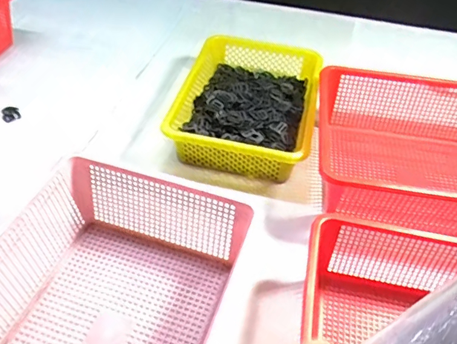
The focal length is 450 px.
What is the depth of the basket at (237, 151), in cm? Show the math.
Edge pixels: (161, 122), (311, 147)
True size ≈ 30.3 cm
Apparent size = √((311 − 161)² + (147 − 122)²) = 152 px
Depth = focal length × true size ÷ apparent size = 450 × 30.3 ÷ 152 = 89.7 cm
